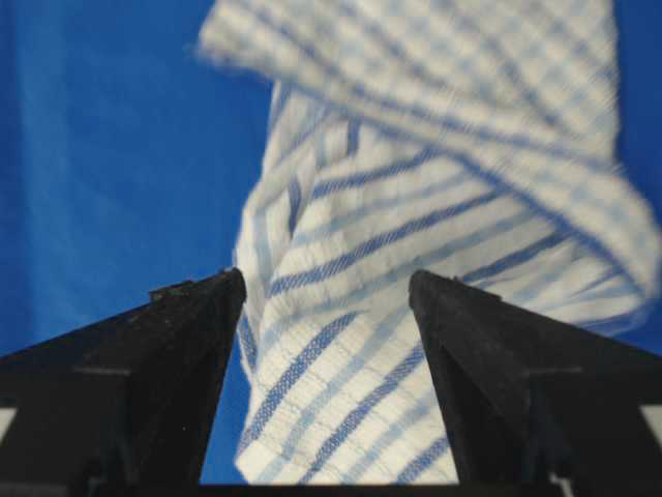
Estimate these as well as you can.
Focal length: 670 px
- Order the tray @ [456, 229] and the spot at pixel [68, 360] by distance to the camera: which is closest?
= no tray in view
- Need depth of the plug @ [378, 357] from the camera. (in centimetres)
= no plug in this image
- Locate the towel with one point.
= [414, 156]
